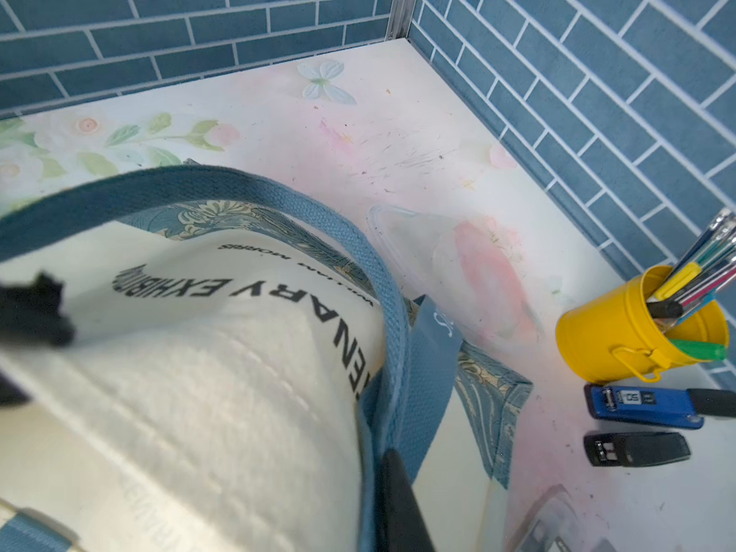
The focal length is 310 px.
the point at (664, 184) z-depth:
0.425 m
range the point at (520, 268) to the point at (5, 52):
0.706 m
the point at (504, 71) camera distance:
0.557 m
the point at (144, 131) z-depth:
0.425 m
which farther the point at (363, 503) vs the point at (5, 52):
the point at (5, 52)
